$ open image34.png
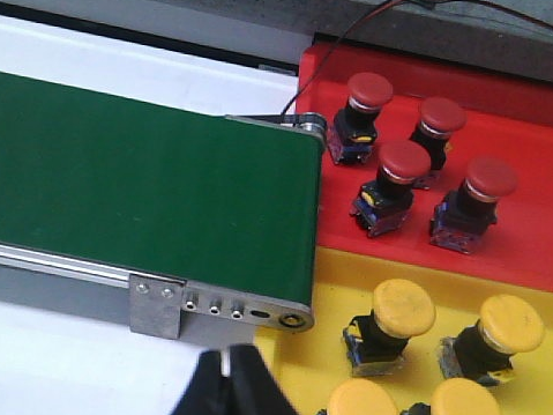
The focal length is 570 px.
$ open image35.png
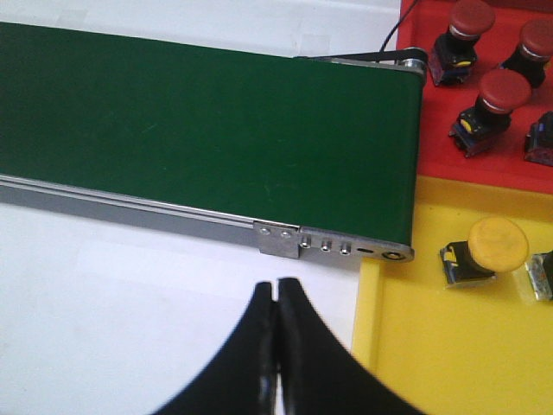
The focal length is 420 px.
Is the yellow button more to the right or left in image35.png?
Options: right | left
right
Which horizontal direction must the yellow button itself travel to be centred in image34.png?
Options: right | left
left
